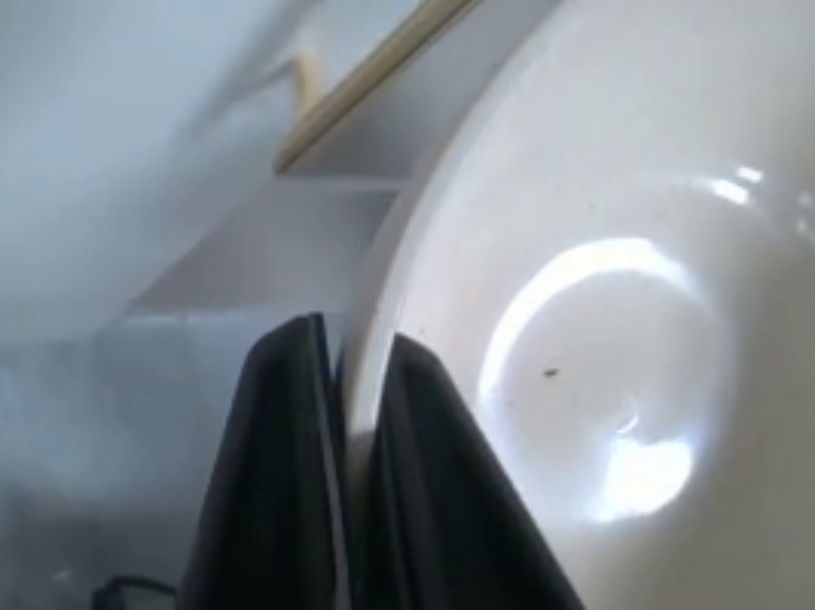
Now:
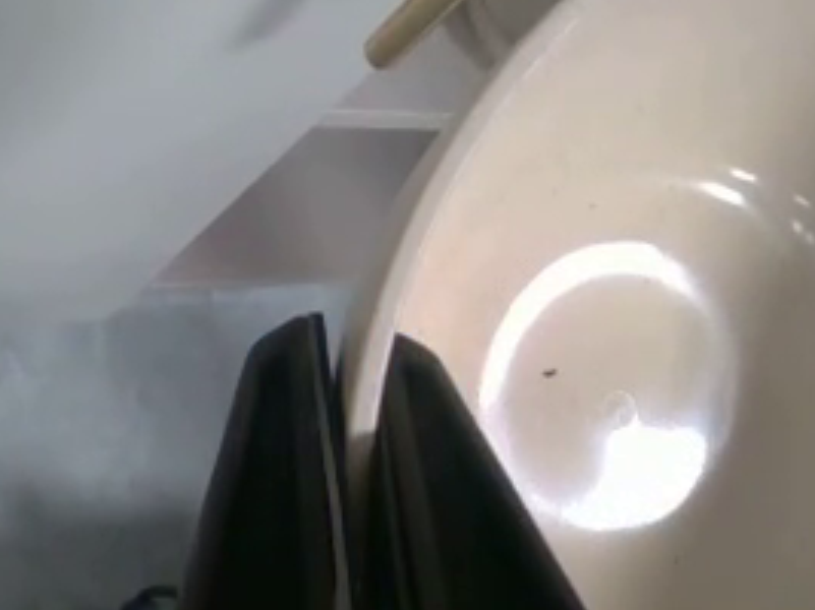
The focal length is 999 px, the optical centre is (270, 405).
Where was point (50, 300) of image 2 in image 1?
[37, 323]
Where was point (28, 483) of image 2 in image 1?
[16, 484]
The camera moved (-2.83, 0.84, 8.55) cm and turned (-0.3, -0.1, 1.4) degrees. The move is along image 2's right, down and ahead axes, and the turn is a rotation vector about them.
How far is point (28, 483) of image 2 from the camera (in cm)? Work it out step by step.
Same point in image 1: (16, 484)
Lens distortion: small
Corrected for the turn = (16, 484) rotated by (0.3, 0.1, -1.4) degrees = (20, 485)
Parallax in x = 20 - 28 = -8 px, too small to triangulate
Depth ≈ 77.1 cm
